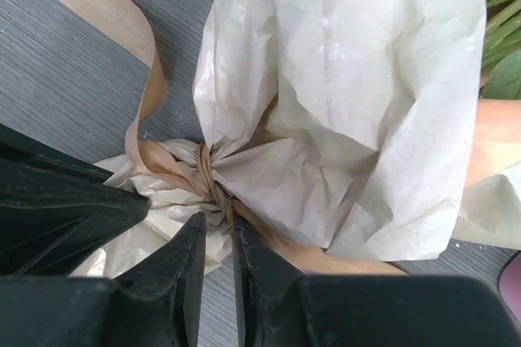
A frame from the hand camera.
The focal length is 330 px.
Operator: Does the ray from the fingers go within 3.6 cm of the paper at <335, 81>?
Robot: No.
Operator: Give the along-axis distance from the fingertip plane to the paper at <335, 81>.
Robot: Around 0.9 cm.
Operator: Please check if the fingers are aligned to the knot within 2.9 cm.
Robot: Yes.
Operator: How far does the TCP still need to travel forward to reach the level of the knot?
Robot: Around 0.8 cm.
Operator: Estimate the distance from the camera to the tan ribbon at <135, 31>.
Robot: Around 17.8 cm.
